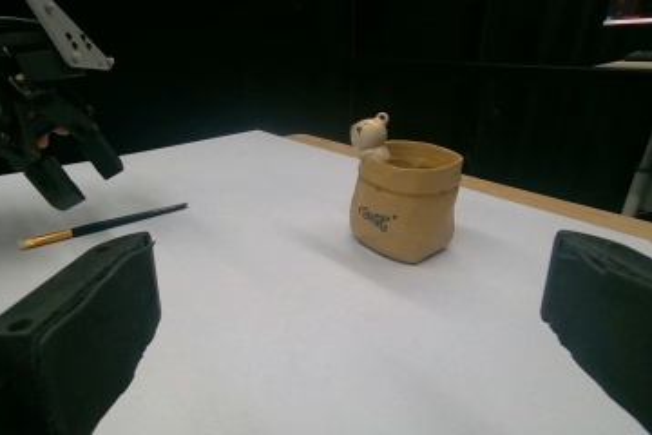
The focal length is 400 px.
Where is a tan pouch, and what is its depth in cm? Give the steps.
Position in the image: (404, 194)
Endpoints: (354, 194), (453, 207)
Size in the image = sqrt((453 - 354)^2 + (207 - 194)^2) = 100 px
True size: about 7.6 cm
Distance from the camera = focal length * true size / size in the image = 400 * 7.6 / 100 = 30.4 cm
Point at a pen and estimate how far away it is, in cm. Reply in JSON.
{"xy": [82, 231], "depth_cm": 35.6}
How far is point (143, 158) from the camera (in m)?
0.572
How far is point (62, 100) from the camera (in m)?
0.337
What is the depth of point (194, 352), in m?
0.224
